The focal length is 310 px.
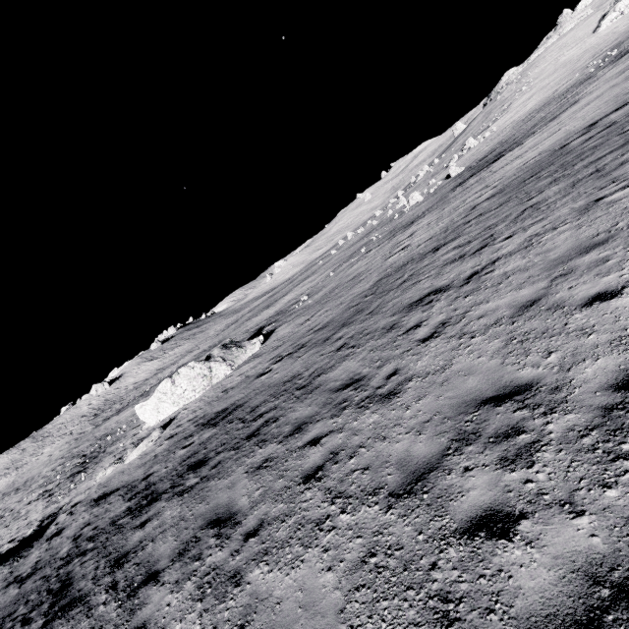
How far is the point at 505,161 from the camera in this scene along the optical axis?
22922 mm

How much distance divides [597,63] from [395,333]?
51.6m

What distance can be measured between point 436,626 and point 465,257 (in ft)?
33.1

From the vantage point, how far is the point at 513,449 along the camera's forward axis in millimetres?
3781

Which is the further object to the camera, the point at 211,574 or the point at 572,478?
the point at 211,574

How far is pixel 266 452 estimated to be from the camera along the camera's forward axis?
778 centimetres

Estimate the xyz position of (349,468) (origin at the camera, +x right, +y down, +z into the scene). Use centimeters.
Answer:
(59, 261, 534)

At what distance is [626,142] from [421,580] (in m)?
13.8

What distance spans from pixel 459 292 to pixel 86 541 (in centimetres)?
1392

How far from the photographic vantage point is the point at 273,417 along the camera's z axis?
9.59 metres

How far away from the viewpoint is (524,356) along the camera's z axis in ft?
16.5

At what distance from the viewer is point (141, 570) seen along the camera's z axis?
660 centimetres

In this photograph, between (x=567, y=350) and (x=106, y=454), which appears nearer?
(x=567, y=350)

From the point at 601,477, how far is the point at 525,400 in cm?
138

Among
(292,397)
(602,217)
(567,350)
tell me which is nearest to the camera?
(567,350)

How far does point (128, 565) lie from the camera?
712 centimetres

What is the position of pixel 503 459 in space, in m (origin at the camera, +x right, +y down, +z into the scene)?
(2.26, 1.73, 3.75)

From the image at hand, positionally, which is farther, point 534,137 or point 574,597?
point 534,137

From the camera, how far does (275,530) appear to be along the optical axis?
5.12 meters

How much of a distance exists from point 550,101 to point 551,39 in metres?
51.3

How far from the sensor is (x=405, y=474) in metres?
4.47

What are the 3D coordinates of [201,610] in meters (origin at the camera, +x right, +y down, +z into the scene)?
(-1.65, 4.34, 4.61)

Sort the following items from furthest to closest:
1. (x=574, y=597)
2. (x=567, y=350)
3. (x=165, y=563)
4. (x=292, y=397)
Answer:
1. (x=292, y=397)
2. (x=165, y=563)
3. (x=567, y=350)
4. (x=574, y=597)
